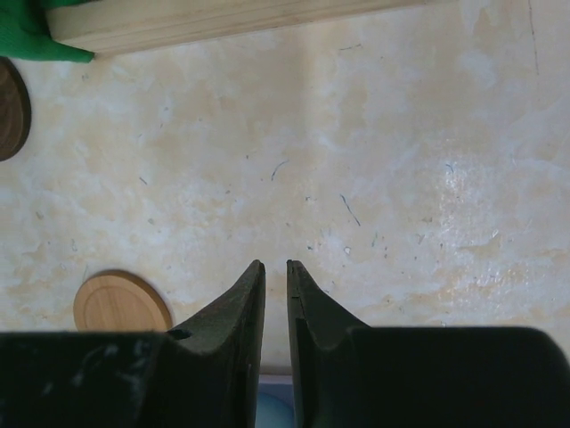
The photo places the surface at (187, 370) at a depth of 42 millimeters.
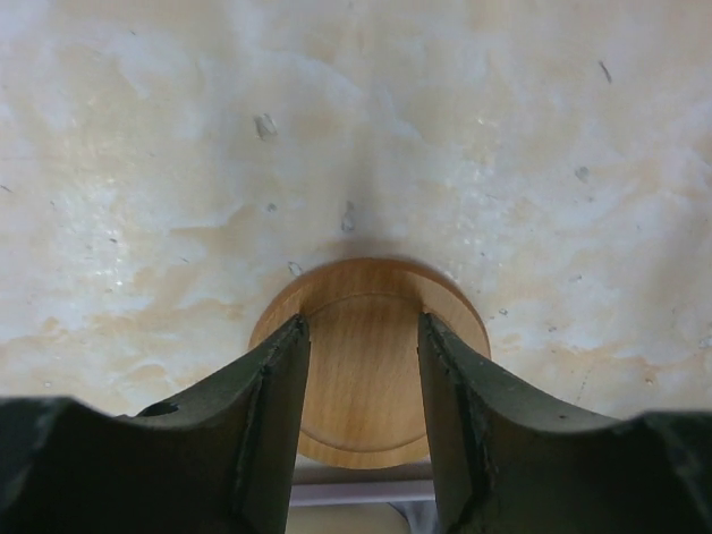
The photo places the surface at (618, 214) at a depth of 151 millimeters.
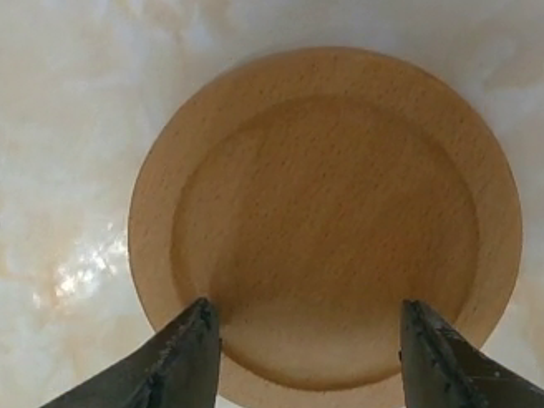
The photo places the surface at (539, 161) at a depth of 146 millimeters.
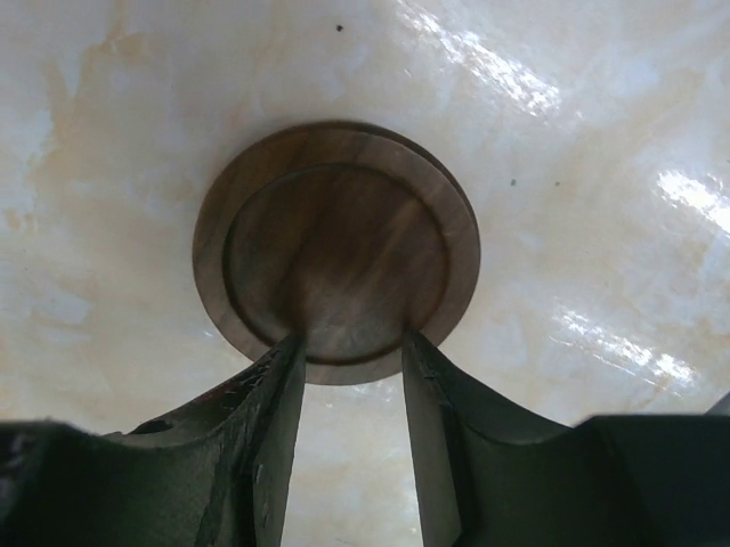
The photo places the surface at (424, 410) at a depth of 99 millimeters.
